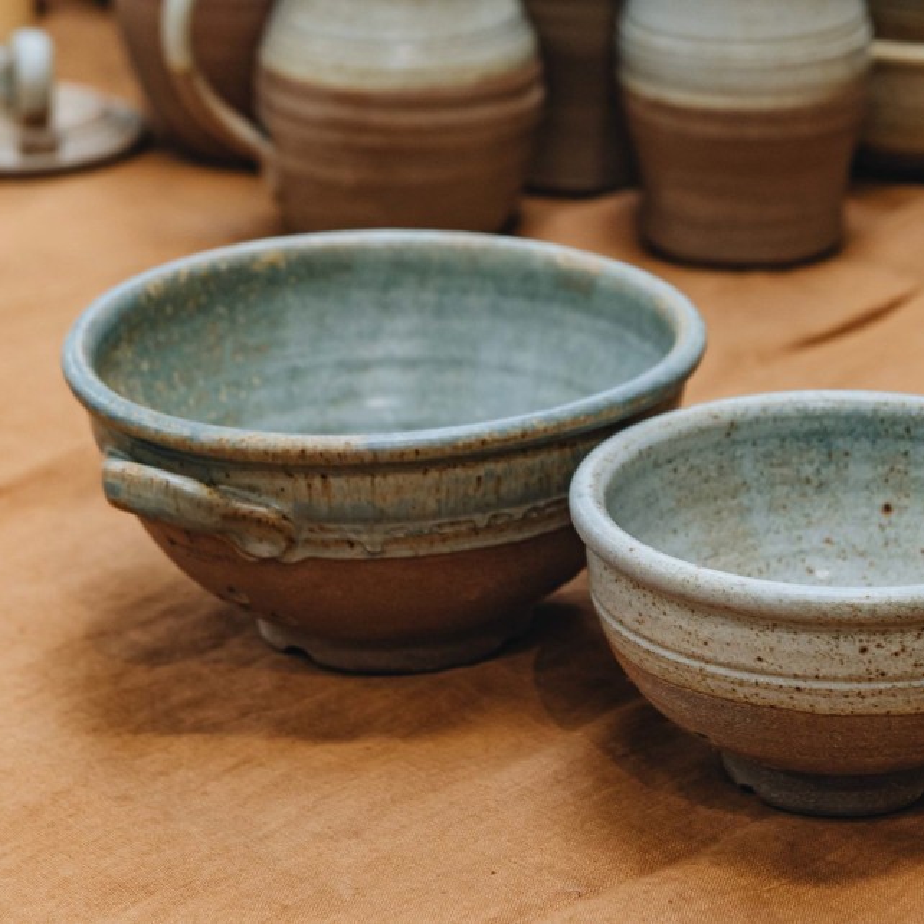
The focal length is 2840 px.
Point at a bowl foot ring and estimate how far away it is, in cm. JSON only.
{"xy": [835, 787], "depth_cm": 82.5}
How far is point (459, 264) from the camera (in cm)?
99.9
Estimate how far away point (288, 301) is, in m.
0.99
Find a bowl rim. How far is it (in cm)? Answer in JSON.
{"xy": [382, 441], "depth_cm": 83.6}
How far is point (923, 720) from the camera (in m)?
0.78
